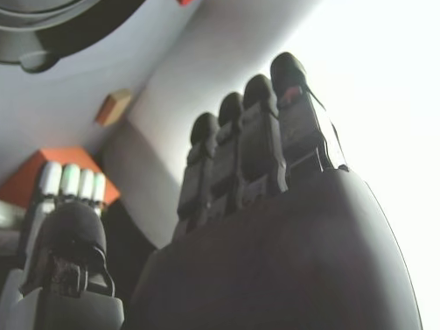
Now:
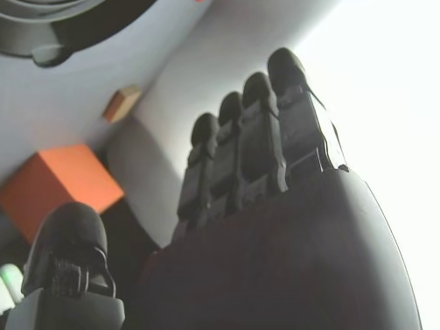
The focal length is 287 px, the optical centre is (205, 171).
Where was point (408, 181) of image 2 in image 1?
[396, 176]
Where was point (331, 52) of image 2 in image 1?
[315, 52]
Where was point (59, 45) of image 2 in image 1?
[45, 52]
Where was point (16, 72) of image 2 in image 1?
[6, 78]
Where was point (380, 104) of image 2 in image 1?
[364, 101]
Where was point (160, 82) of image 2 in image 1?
[152, 86]
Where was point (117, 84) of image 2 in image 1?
[108, 88]
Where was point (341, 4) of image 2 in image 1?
[322, 5]
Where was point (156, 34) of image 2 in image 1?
[144, 39]
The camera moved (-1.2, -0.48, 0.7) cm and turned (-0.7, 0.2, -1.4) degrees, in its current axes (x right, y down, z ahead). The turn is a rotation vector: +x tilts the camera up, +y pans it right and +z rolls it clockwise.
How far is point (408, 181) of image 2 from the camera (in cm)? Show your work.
Match in image 1: (396, 176)
Lens distortion: small
Corrected for the turn = (396, 176) rotated by (0.7, -0.2, 1.4) degrees = (394, 177)
Parallax in x = 394 − 408 = -14 px
Pixels from centre = 394 − 205 = 189 px
Depth = (focal length × move right − pixels from centre × move ahead) ÷ parallax = (287 × (-1.2) − 189 × 0.7) ÷ (-14) = (-344.4 − 132.3) ÷ (-14) = -476.7 ÷ (-14) = 34.0 cm
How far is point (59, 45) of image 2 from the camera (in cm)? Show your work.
Match in image 1: (45, 52)
Lens distortion: small
Corrected for the turn = (45, 52) rotated by (0.7, -0.2, 1.4) degrees = (46, 44)
Parallax in x = 46 − 59 = -13 px
Pixels from centre = 46 − 205 = -159 px
Depth = (focal length × move right − pixels from centre × move ahead) ÷ parallax = (287 × (-1.2) − (-159) × 0.7) ÷ (-13) = (-344.4 − (-111.3)) ÷ (-13) = -233.1 ÷ (-13) = 17.9 cm
